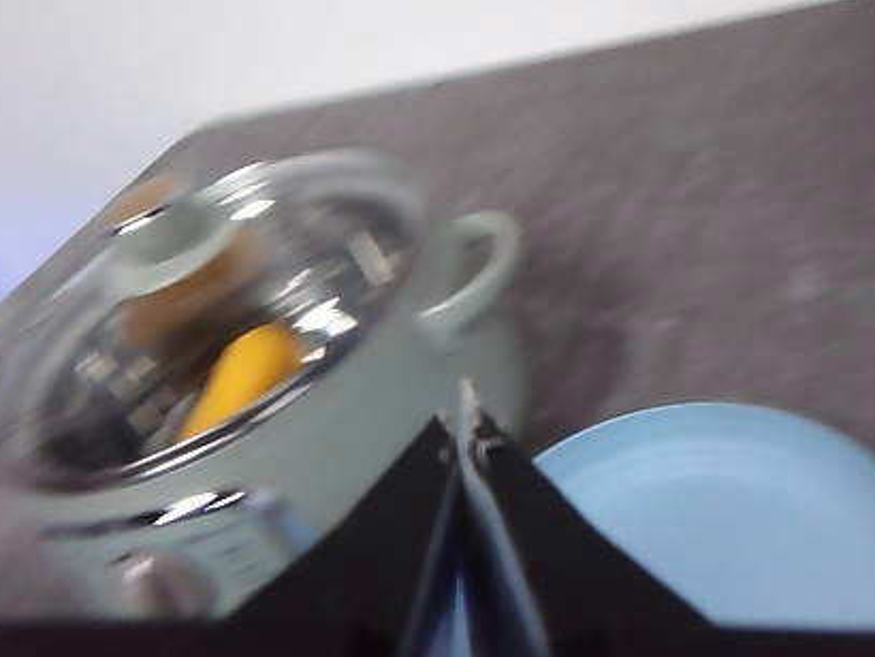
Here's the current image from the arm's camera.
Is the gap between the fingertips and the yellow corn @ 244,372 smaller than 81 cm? yes
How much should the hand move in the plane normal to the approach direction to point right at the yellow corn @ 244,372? left: 11.2 cm, down: 16.5 cm
